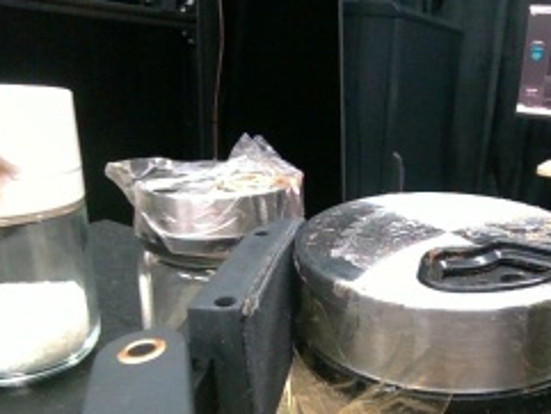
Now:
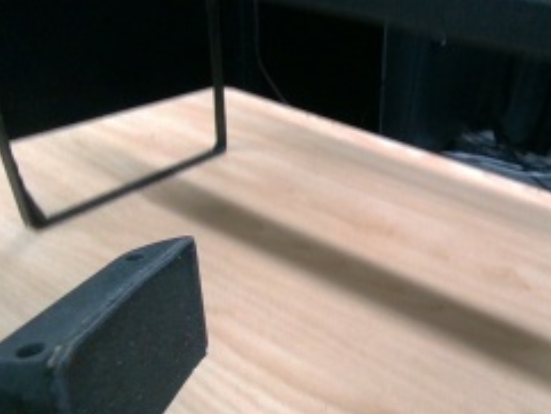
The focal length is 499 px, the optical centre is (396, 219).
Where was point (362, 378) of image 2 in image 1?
out of view
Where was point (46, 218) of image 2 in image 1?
out of view
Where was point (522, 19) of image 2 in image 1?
moved
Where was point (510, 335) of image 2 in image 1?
out of view
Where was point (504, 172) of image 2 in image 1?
hidden
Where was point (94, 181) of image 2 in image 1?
out of view
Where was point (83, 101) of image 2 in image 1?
hidden
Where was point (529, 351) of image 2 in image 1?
out of view
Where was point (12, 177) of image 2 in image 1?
out of view
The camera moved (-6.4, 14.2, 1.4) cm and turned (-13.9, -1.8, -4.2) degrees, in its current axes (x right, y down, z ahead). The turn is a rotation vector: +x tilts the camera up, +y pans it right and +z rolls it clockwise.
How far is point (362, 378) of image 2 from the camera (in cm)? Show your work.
Same point in image 1: out of view, so can't triangulate
Depth by eye: about 29.0 cm
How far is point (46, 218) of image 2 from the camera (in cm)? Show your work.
Same point in image 1: out of view, so can't triangulate
Depth by eye: about 38.1 cm
